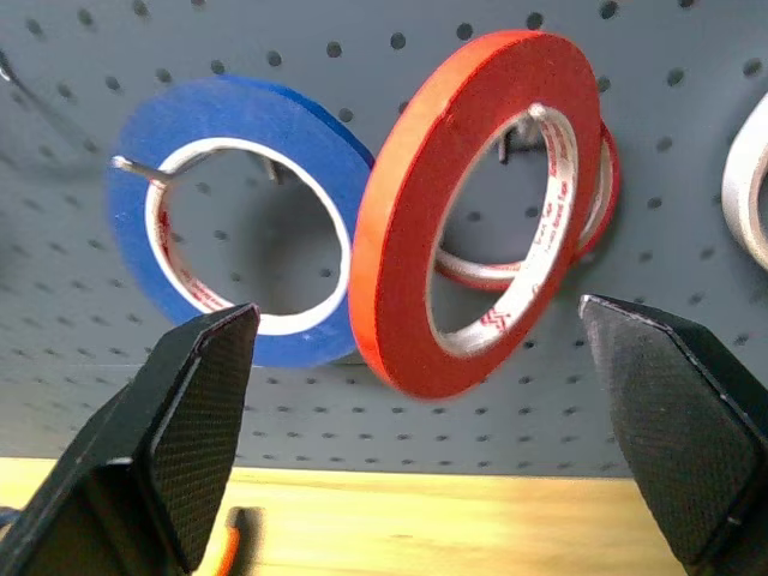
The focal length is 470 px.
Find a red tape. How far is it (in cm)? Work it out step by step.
Location: (505, 77)
Opposite edges: (417, 397), (528, 33)
Apparent size = sqrt((528 - 417)**2 + (397 - 33)**2) = 381 px
True size ~ 10.1 cm
Depth = focal length * true size / apparent size = 470 * 10.1 / 381 = 12.5 cm
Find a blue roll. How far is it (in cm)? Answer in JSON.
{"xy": [209, 114], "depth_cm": 14.5}
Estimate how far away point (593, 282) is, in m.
0.21
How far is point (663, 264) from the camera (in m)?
0.20
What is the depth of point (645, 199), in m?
0.19
